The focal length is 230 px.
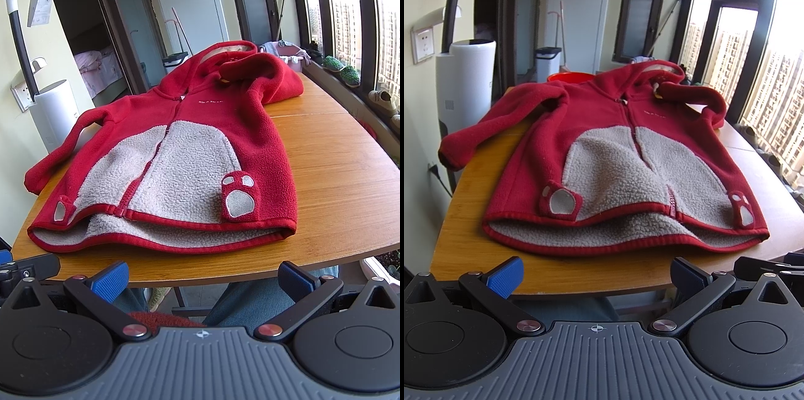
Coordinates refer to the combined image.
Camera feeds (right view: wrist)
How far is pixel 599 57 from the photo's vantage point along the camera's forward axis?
2.20 meters

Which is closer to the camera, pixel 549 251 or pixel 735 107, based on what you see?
pixel 549 251

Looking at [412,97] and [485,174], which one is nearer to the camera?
[485,174]

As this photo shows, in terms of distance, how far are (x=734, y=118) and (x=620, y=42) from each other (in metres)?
1.60

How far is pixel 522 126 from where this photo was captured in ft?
1.42

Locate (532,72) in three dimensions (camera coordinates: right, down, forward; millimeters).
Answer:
(-735, -1340, 2030)

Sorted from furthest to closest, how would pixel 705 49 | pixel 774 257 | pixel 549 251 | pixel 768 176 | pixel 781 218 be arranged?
1. pixel 705 49
2. pixel 768 176
3. pixel 781 218
4. pixel 774 257
5. pixel 549 251

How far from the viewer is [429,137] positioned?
0.54 meters

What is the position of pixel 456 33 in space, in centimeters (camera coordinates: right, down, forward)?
(-51.2, -59.3, 51.1)

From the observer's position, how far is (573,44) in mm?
2052

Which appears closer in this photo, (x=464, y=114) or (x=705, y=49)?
(x=464, y=114)

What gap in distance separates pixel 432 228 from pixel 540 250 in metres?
0.59

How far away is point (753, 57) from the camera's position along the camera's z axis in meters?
0.96

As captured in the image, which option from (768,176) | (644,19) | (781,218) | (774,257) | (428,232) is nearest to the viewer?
(774,257)

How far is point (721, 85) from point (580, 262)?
177.3cm

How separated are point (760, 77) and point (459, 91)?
4.985ft

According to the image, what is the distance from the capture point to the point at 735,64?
121.6 centimetres

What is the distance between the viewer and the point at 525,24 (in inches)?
68.96

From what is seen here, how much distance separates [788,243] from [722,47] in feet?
5.70

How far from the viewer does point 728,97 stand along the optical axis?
4.434 feet

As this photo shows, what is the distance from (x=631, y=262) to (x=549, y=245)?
0.315 ft

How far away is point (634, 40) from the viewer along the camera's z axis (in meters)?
2.08

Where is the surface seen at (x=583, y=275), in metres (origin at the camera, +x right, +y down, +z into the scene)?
(-0.022, 0.083, 0.241)
